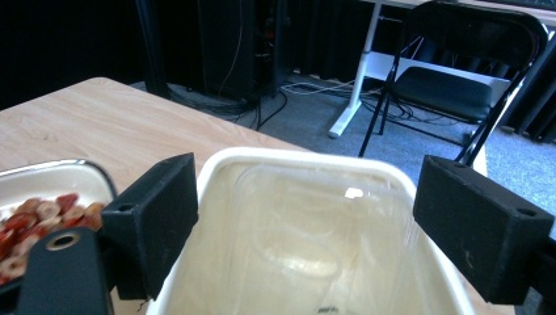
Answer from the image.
- What distance is the spot at pixel <116, 24> from the camera at?
- It's 1.32 m away.
- What distance is the spot at pixel <417, 134> from the camera at?
- It's 1.70 m away.
- What distance is the spot at pixel <95, 67> from the camera at?
- It's 1.29 m away.
